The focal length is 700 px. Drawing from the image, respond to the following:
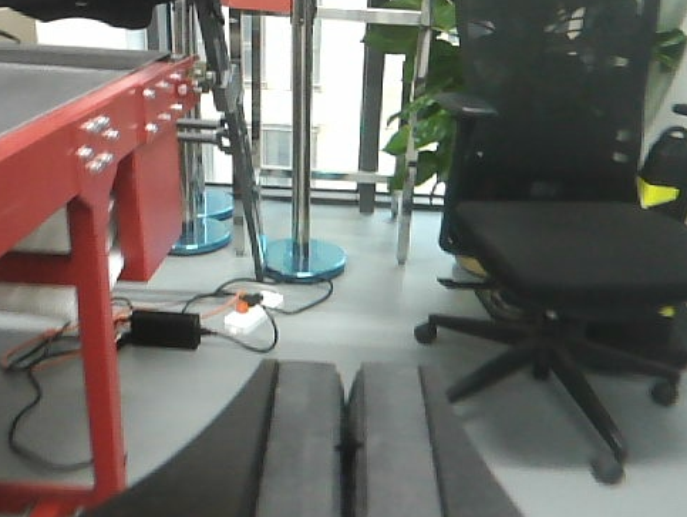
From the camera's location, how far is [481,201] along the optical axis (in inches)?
75.53

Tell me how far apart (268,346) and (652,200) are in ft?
3.69

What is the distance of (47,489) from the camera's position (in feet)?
4.65

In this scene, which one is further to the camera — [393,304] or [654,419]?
[393,304]

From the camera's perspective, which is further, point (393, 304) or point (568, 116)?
point (393, 304)

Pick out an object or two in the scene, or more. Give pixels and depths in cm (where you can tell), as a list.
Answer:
- red metal-framed worktop (51, 180): 75.5 cm
- black mesh office chair (576, 235)
- black power adapter (165, 326): 204.5 cm

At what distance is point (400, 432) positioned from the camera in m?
0.07

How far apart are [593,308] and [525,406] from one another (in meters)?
0.69

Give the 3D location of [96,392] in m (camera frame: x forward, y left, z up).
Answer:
(1.183, 0.416, -0.225)

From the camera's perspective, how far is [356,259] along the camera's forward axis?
2.84 meters

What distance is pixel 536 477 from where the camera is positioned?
1454 millimetres

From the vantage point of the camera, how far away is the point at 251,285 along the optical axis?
2511 mm

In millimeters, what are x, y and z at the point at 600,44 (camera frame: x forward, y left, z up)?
(1668, -601, 499)

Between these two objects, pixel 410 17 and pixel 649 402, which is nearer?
pixel 649 402

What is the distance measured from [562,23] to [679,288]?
2.336 feet

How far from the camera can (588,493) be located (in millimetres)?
1415

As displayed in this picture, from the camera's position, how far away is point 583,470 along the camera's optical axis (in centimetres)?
148.6

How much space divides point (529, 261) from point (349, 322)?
0.92m
